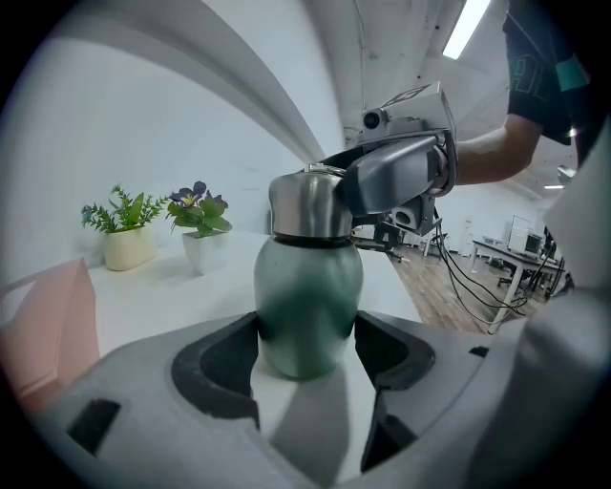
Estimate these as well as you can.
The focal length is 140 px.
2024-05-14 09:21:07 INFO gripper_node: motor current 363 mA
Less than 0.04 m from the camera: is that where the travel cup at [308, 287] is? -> no
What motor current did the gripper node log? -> 363 mA
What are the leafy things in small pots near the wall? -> Two small potted plants
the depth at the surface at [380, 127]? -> Depth: 0.115 m.
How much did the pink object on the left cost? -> Can't tell from the photo
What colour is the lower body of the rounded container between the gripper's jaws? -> Its lower body is green.
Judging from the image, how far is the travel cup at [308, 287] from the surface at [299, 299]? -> Approximately 0.007 m.
